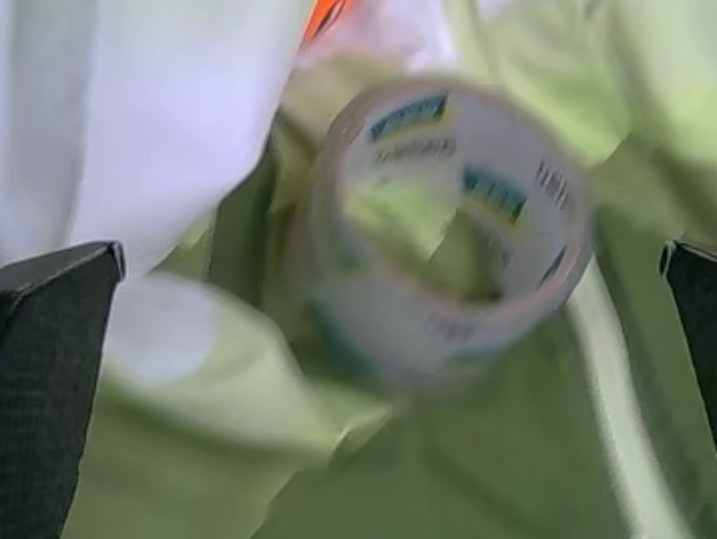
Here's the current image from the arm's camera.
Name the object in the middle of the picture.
It is a roll of tape.
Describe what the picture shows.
A blurry roll of clear tape sits between two dark gripper jaws, above crumpled pale green and white material.
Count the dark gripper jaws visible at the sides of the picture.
Two jaws.
Report the point-to-point distance between the tape roll at (448, 236) and pixel (709, 123). A rough figure will do. Reply in plain English.
Somewhere around 137 millimetres.
What's the as-the-crow-flies distance from pixel (691, 103) to pixel (689, 133)? A rough figure will do. Reply in plain English.
They're about 17 millimetres apart.
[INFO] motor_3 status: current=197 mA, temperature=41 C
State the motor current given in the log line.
197 mA
Looking at this photo, what's the depth of the tape roll at (448, 236)? A rough figure will do. Reply in plain English.
Around 264 millimetres.
